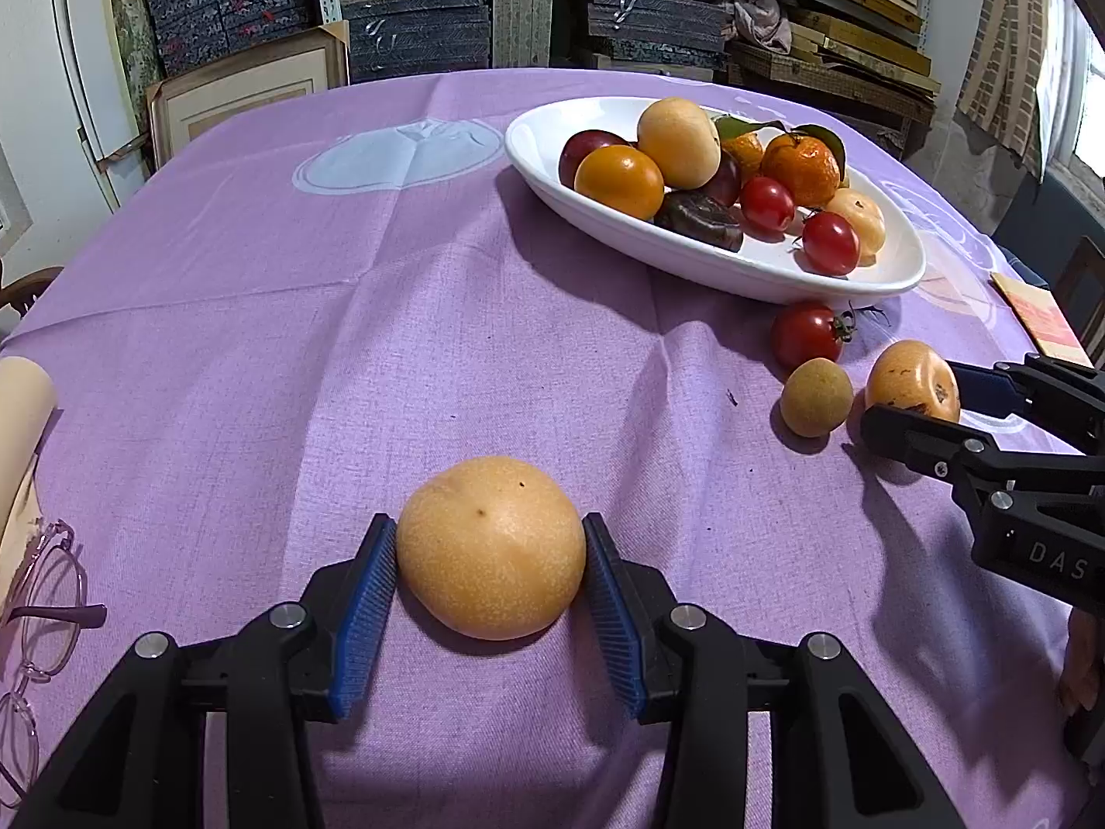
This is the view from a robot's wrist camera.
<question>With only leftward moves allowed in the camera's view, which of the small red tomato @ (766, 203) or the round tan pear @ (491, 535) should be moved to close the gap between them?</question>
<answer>the small red tomato</answer>
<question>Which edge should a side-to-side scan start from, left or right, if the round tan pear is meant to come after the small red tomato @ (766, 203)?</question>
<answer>right</answer>
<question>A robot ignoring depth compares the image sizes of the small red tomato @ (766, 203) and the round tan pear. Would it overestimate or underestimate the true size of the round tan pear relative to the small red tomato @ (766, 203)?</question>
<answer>overestimate</answer>
